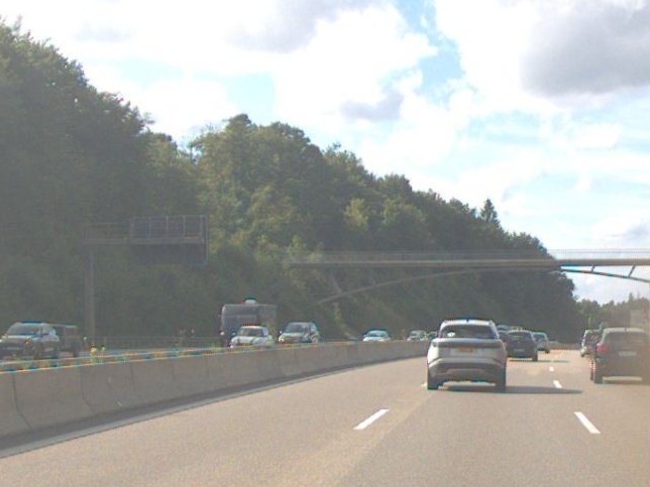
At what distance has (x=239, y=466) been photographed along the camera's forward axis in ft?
58.0

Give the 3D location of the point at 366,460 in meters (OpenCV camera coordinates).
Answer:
(0.48, 2.36, 18.65)

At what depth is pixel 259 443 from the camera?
21184mm

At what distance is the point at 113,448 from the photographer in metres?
20.3

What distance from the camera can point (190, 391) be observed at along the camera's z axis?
33.5m

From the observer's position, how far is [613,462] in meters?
18.2

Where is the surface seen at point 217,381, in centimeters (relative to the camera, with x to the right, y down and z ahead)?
(-237, 296, 3679)

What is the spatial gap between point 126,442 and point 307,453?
2913 millimetres

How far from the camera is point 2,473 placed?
16828mm

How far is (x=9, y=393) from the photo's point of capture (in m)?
22.2

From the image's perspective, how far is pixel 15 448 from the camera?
789 inches

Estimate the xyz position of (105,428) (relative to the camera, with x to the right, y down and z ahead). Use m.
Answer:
(-3.15, 2.55, 24.03)

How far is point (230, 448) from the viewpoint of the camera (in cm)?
2024
